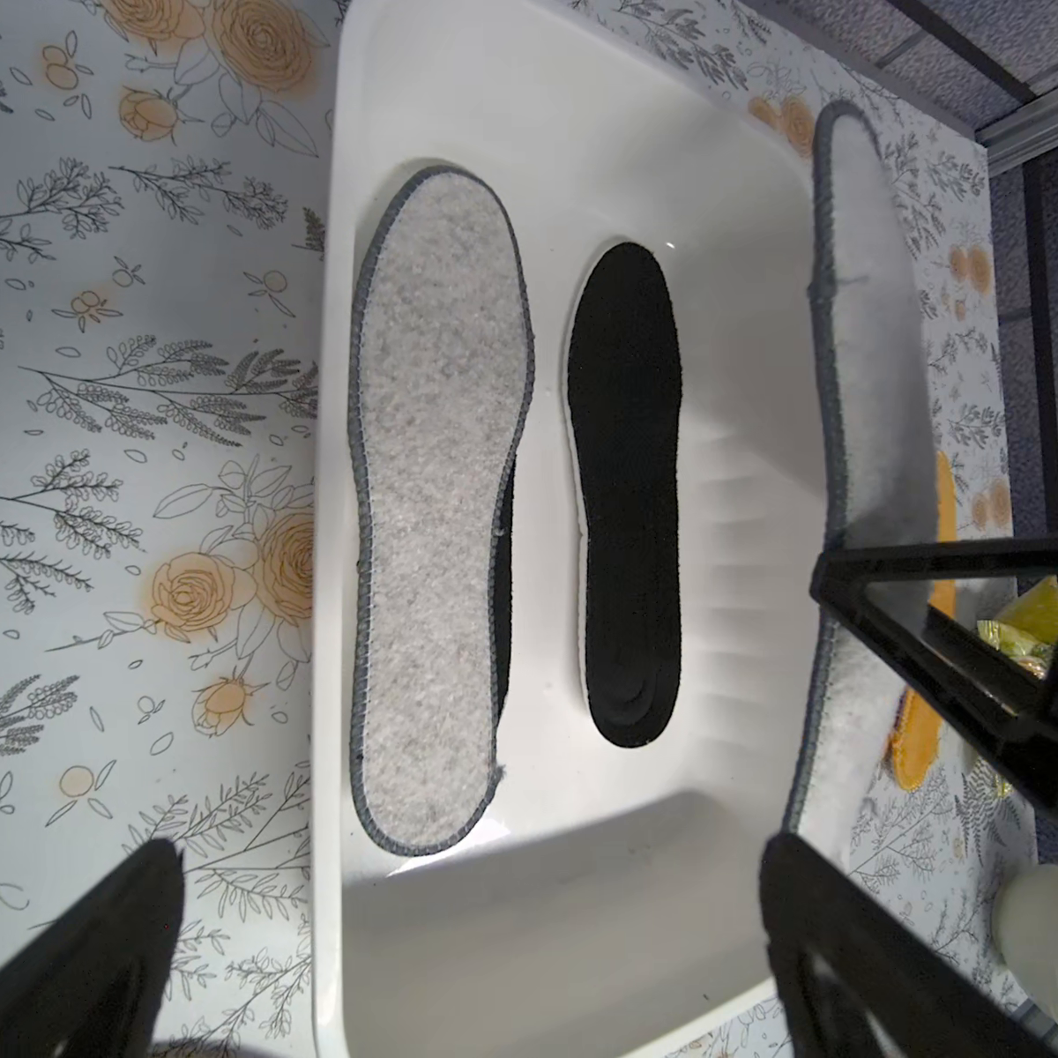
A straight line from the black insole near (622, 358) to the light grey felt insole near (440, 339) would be 11cm long.
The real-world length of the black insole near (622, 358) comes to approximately 23cm.
